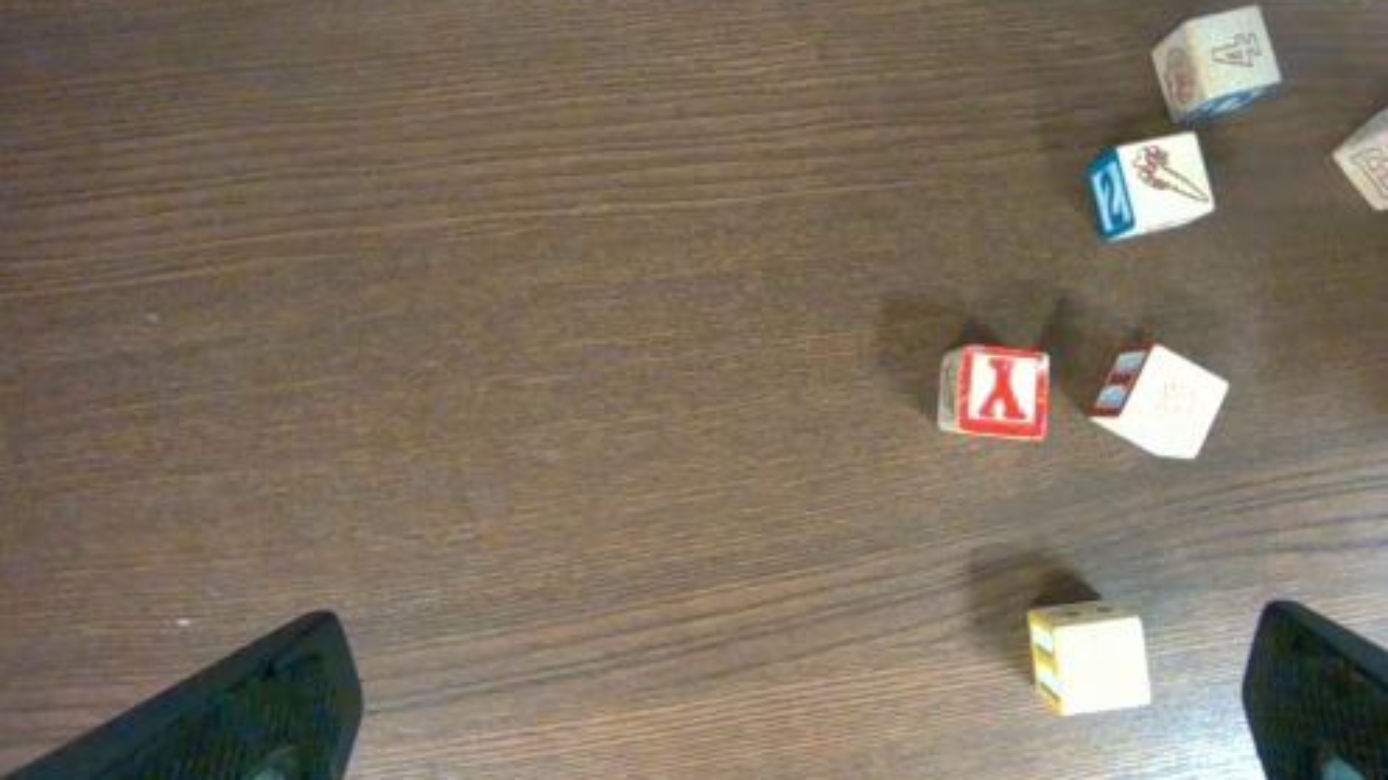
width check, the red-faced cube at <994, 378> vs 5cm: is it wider no
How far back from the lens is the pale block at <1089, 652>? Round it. 30cm
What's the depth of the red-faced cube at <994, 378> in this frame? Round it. 31cm
